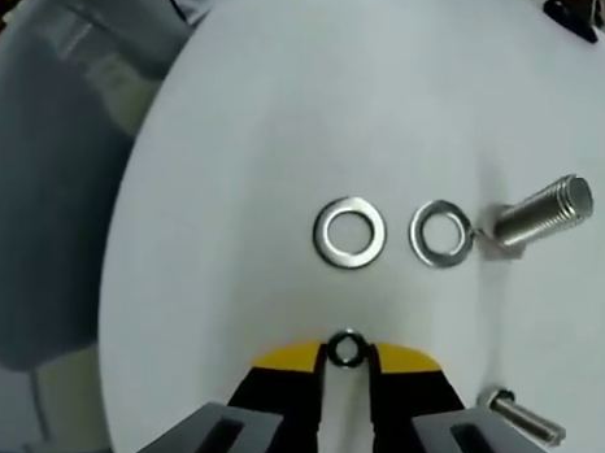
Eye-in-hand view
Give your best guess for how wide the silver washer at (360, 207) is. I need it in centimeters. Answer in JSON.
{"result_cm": 3.4}
